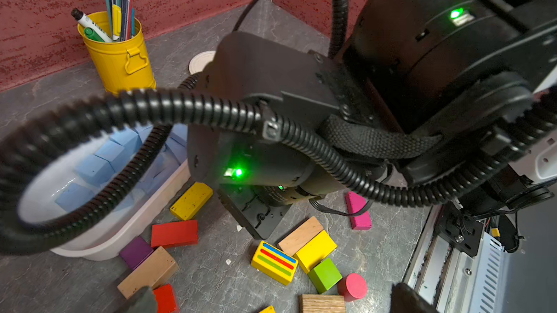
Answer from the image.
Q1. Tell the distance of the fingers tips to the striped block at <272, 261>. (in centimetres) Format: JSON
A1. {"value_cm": 23.6}

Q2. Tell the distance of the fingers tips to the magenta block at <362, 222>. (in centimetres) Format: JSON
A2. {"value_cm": 33.1}

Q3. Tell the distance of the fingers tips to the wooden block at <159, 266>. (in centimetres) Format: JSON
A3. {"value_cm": 25.2}

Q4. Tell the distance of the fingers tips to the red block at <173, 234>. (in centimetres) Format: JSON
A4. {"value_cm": 27.5}

